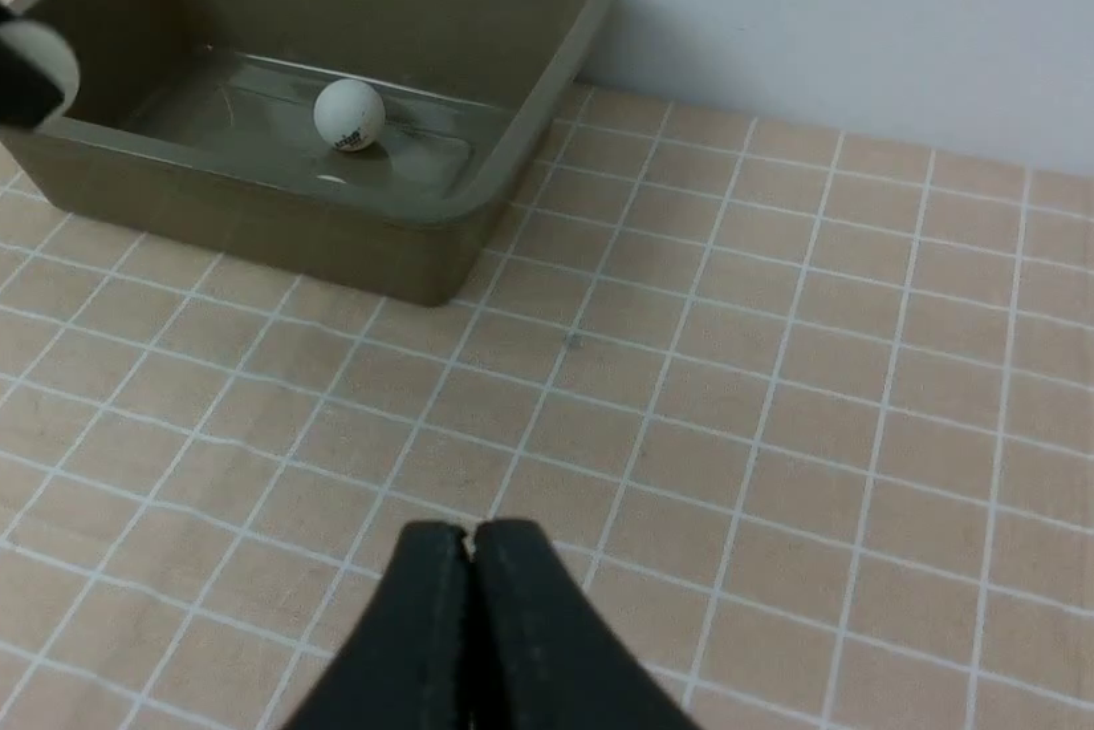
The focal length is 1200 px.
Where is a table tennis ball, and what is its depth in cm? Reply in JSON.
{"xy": [348, 112], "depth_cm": 66.0}
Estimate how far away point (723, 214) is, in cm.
63.3
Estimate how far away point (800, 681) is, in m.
0.448
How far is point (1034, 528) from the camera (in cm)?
48.9
